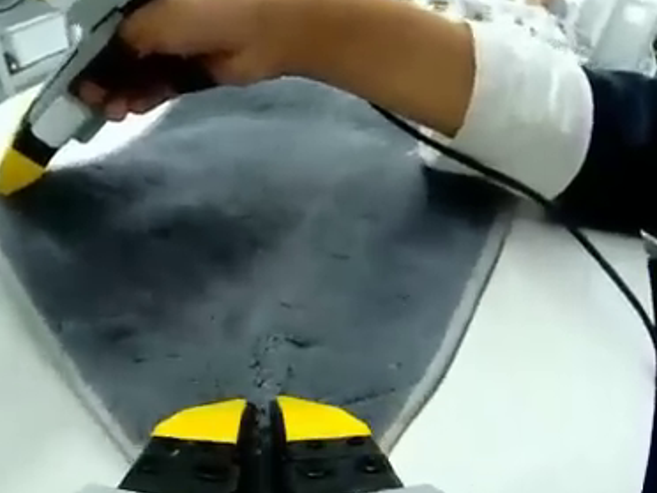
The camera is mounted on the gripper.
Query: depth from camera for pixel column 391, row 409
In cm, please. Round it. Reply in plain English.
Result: From the viewpoint of this photo, pixel column 391, row 409 is 12 centimeters away.
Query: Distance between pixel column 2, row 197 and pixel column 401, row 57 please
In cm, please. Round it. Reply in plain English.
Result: The estimated distance from pixel column 401, row 57 to pixel column 2, row 197 is 24 centimeters.
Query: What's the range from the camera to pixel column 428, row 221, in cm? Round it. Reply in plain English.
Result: The range from the camera to pixel column 428, row 221 is 20 centimeters.
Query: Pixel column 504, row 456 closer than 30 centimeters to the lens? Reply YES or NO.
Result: YES.
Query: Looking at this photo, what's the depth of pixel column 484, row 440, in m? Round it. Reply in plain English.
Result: The range from the camera to pixel column 484, row 440 is 0.12 meters.
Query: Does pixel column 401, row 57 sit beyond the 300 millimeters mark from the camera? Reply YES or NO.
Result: NO.
